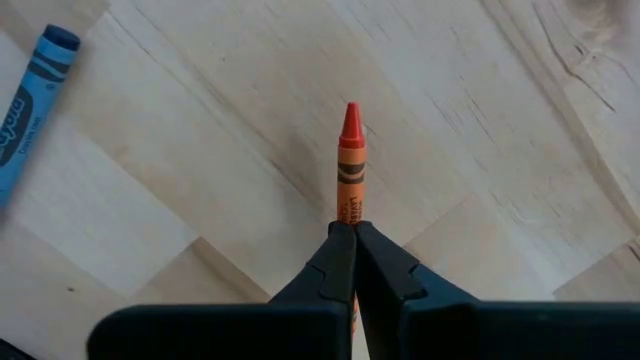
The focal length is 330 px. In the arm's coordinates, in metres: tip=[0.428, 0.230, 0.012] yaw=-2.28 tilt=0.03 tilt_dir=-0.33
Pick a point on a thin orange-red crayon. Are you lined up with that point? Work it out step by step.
Thin orange-red crayon: at (350, 161)
Going straight down, the gripper lands at: (354, 218)
Gap right in the picture ≈ -0.003 m
Gap up in the picture ≈ 0.028 m
Picture right, in the arm's axes = (cos(yaw), sin(yaw)) = (cos(-2.28), sin(-2.28)) = (-0.651, -0.759)
Picture up, in the arm's axes = (-sin(yaw), cos(yaw)) = (0.759, -0.651)
Move = gap right × picture right + gap up × picture up = -0.003 × (-0.651, -0.759) + 0.028 × (0.759, -0.651) = (0.023, -0.016) m
Goal = tip + move = (0.428, 0.230) + (0.023, -0.016) = (0.451, 0.214) m
Length of the move = √(0.023² + (-0.016)²) = 0.028 m
Lined up (within 0.02 m)? 0.028 ≥ 0.02, so no
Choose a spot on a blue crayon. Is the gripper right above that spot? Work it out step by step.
Blue crayon: at (29, 100)
Going straight down, the gripper lands at: (354, 218)
Gap right in the picture ≈ -0.099 m
Gap up in the picture ≈ 0.044 m
Picture right, in the arm's axes = (cos(yaw), sin(yaw)) = (cos(-2.28), sin(-2.28)) = (-0.651, -0.759)
Picture up, in the arm's axes = (-sin(yaw), cos(yaw)) = (0.759, -0.651)
Move = gap right × picture right + gap up × picture up = -0.099 × (-0.651, -0.759) + 0.044 × (0.759, -0.651) = (0.098, 0.046) m
Goal = tip + move = (0.428, 0.230) + (0.098, 0.046) = (0.526, 0.276) m
Length of the move = √(0.098² + 0.046²) = 0.108 m
Lined up (within 0.02 m)? 0.108 ≥ 0.02, so no
